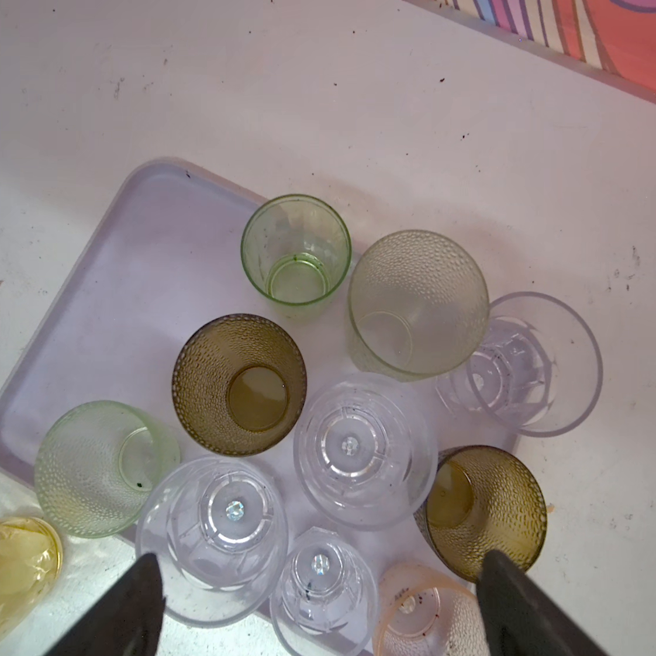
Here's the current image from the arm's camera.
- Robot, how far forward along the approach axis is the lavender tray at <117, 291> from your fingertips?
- 0.255 m.
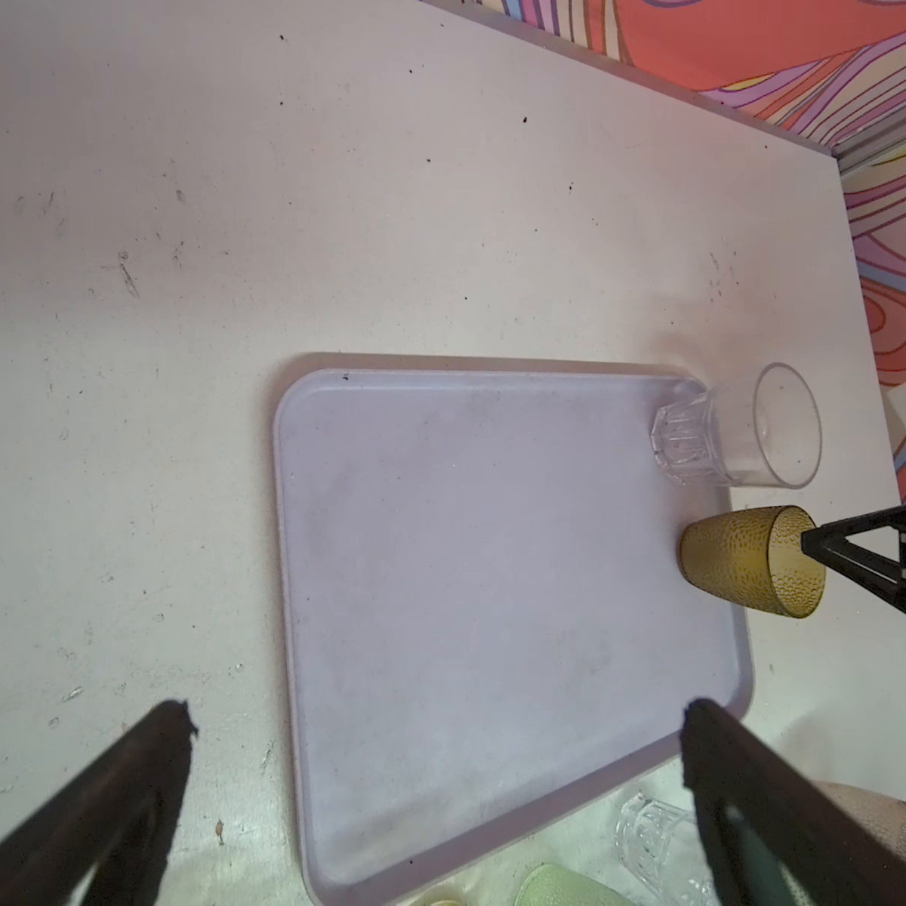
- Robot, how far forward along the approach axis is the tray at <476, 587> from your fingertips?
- 0.188 m.
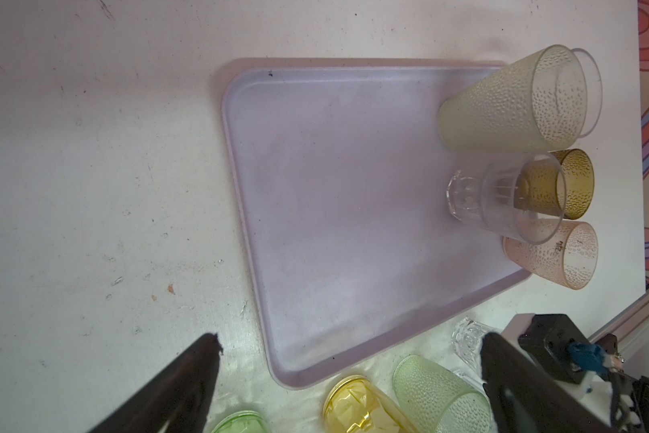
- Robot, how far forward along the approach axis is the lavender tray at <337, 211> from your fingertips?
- 0.170 m.
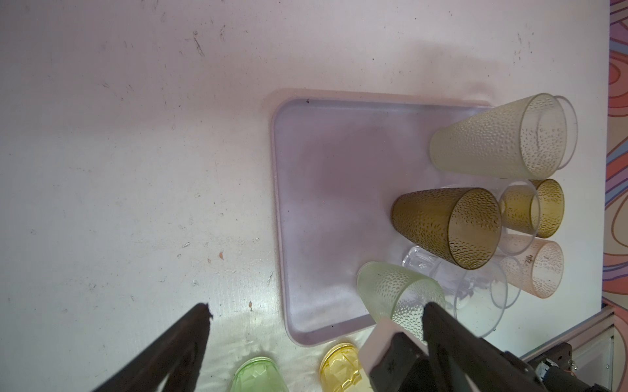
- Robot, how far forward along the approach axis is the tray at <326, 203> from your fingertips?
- 0.169 m.
